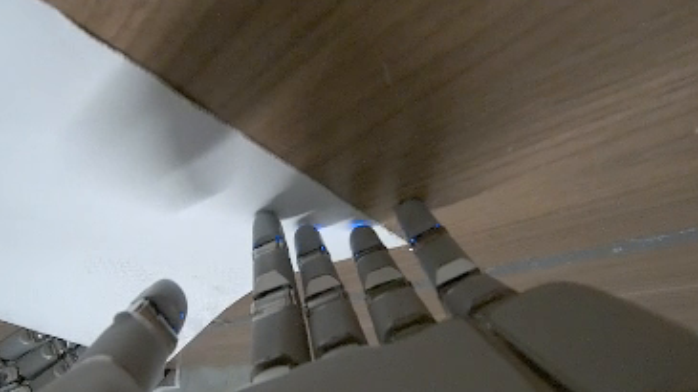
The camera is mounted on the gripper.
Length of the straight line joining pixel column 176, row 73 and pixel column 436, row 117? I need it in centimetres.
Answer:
8.1
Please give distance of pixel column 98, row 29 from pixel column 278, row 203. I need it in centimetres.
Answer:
9.7
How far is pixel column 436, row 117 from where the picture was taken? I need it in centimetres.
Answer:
14.4
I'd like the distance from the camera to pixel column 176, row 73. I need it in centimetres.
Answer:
11.9
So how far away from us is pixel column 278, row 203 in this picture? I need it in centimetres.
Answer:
18.4
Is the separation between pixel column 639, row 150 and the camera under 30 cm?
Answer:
yes
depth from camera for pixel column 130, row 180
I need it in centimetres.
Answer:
16.1
